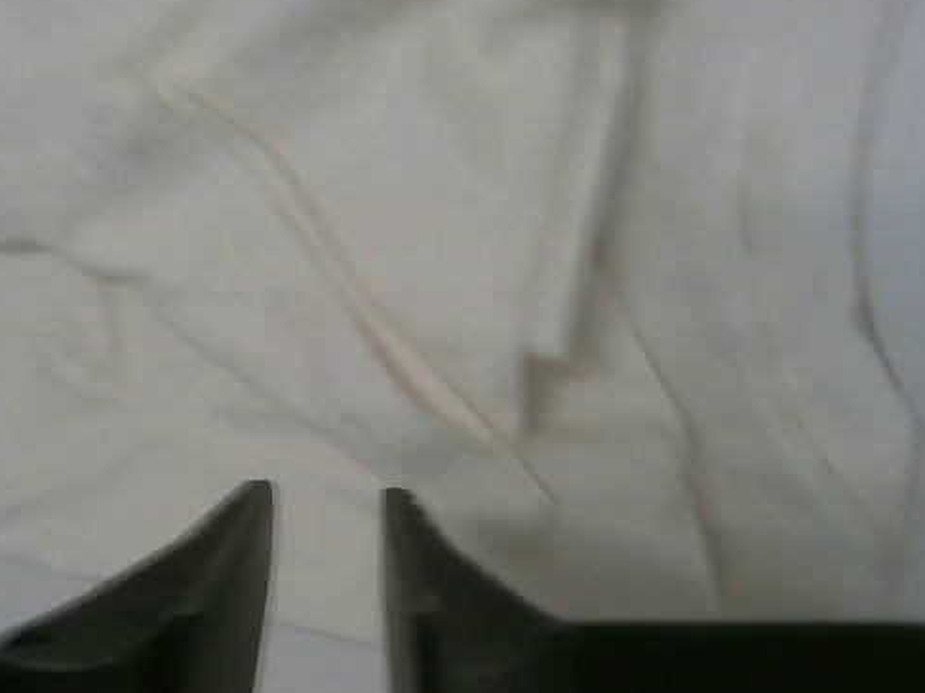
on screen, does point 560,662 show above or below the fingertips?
Point 560,662 appears below the fingertips in the picture.
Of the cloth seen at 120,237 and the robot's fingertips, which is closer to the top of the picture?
The cloth seen at 120,237 is closer to the top edge than the robot's fingertips.
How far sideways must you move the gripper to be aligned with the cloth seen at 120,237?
My estimate is 8.0 cm left.
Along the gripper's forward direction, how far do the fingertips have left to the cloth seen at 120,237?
It's 14.0 cm.
